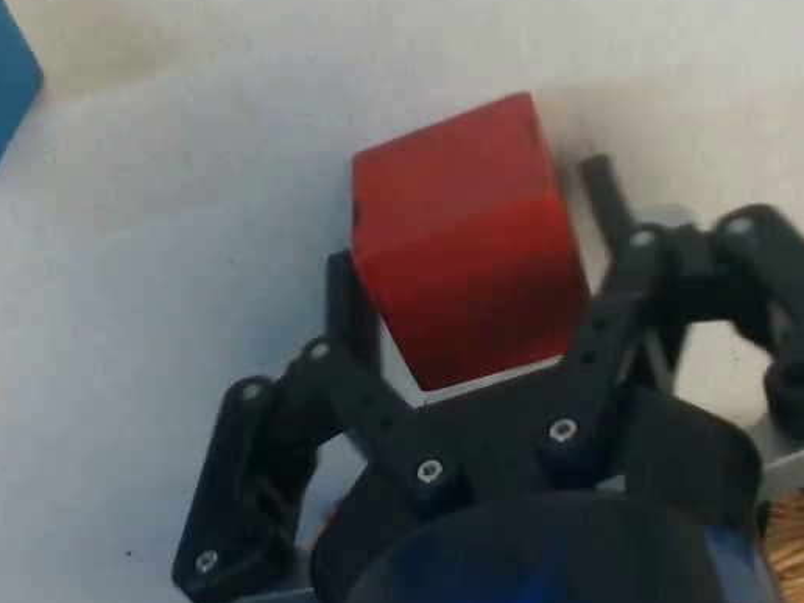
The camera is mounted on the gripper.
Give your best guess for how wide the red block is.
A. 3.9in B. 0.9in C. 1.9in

C. 1.9in

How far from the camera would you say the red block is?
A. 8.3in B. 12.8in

A. 8.3in

